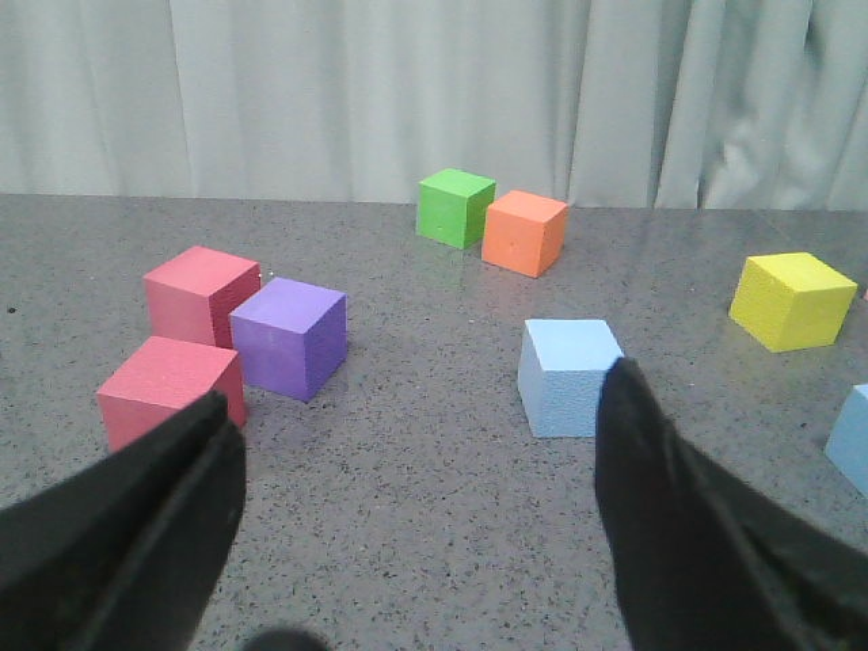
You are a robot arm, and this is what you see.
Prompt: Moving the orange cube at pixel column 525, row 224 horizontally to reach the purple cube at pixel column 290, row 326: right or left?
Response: left

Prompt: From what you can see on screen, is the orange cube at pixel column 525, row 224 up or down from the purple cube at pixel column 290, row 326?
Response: up

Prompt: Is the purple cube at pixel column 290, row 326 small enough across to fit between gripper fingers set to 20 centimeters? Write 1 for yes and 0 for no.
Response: 1

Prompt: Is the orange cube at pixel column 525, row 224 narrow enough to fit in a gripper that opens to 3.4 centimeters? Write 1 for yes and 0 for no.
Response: 0

